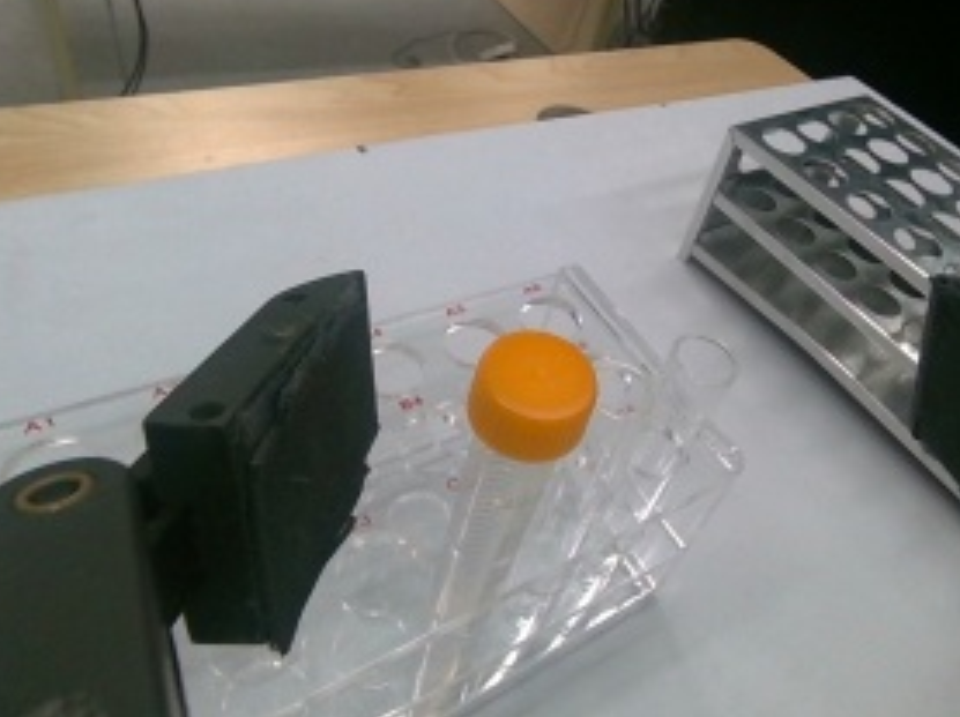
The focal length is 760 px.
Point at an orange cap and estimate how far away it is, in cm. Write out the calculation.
Pixel: (535, 386)
Endpoints: (513, 454), (552, 336)
Apparent size = √((552 - 513)² + (454 - 336)²) = 124 px
Real size ≈ 2.1 cm
Distance from the camera = focal length · real size / apparent size = 760 · 2.1 / 124 = 12.9 cm
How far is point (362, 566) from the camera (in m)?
0.15
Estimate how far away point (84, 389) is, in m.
0.24
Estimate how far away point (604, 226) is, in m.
0.37
